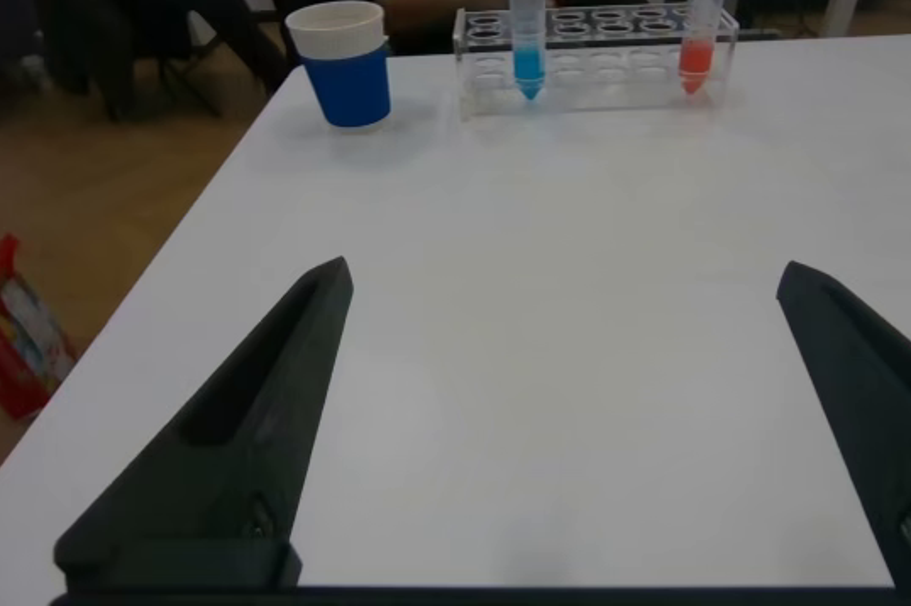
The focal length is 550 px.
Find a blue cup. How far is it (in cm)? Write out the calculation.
Pixel: (337, 29)
Edge pixels: (304, 69), (385, 61)
Size in pixels = sqrt((385 - 304)**2 + (69 - 61)**2) = 81 px
Real size ~ 6.4 cm
Distance = focal length * real size / size in pixels = 550 * 6.4 / 81 = 43.5 cm
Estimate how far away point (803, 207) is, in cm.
37.9
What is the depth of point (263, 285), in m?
0.335
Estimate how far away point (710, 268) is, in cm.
33.4
